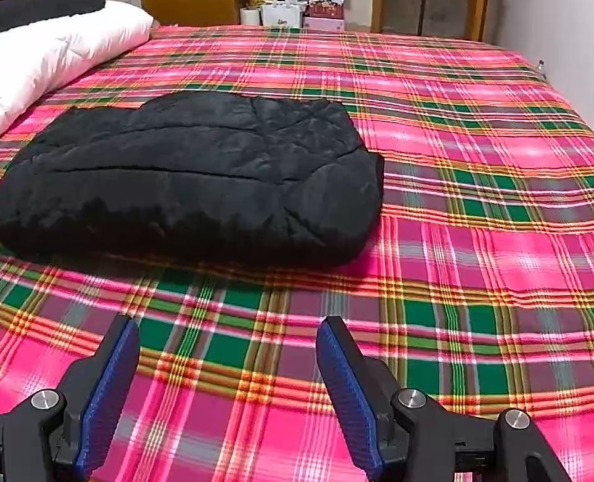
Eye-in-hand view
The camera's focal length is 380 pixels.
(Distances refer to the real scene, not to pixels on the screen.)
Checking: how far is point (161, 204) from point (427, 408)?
about 0.341 m
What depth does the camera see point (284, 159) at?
about 0.407 m
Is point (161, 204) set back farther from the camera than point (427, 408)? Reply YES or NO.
YES
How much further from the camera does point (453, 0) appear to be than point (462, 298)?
about 2.099 m
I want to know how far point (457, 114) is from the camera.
about 0.735 m
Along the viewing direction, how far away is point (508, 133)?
about 0.672 m
